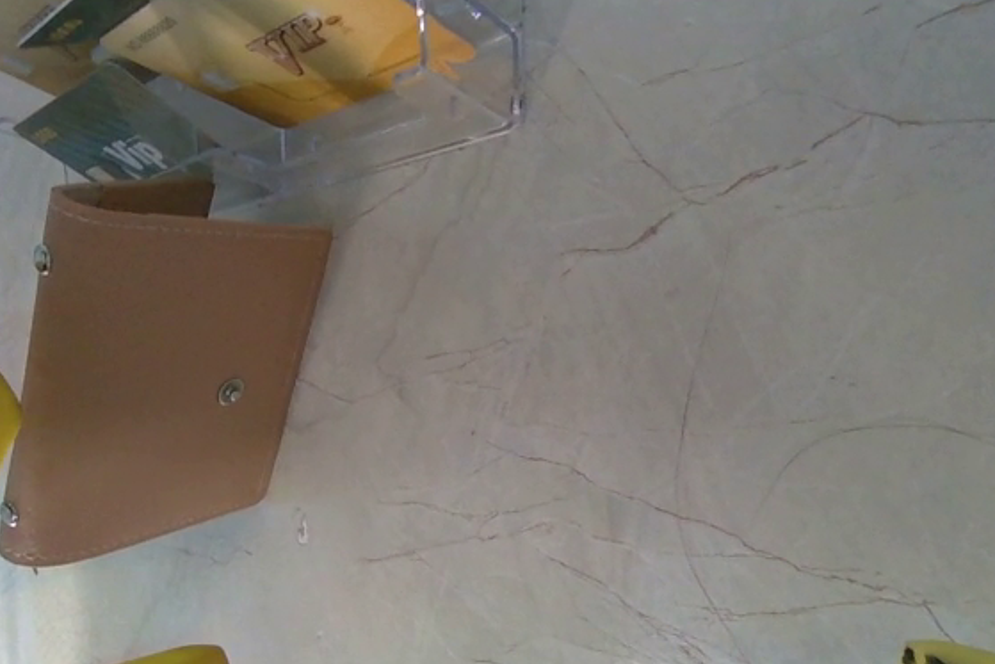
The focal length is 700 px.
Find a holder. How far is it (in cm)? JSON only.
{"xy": [159, 397], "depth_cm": 19.5}
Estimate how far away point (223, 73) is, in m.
0.190
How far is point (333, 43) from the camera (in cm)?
17.1
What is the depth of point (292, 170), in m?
0.226
